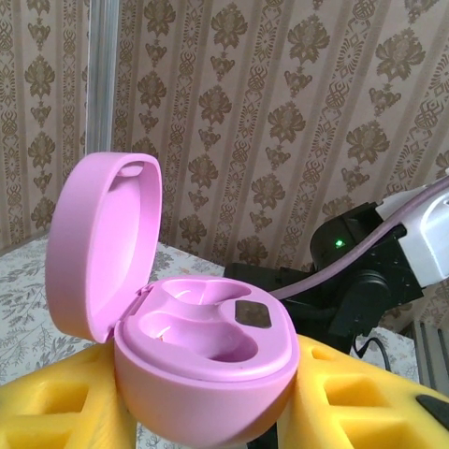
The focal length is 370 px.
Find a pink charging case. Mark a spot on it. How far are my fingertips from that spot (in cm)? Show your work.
Where the fingertips would meet: at (204, 358), depth ≈ 9.4 cm
Pink charging case: at (206, 343), depth ≈ 8.1 cm
Ahead = object depth - fingertip depth = 8.1 - 9.4 = -1.3 cm
Right of the fingertips ≈ 0.0 cm
Down from the fingertips ≈ -0.8 cm
Total distance = √(ahead² + right² + down²) = √((-1.3)² + 0.0² + (-0.8)²) = 1.5 cm
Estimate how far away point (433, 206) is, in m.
0.246
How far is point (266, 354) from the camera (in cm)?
6.9
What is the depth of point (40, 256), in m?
0.666
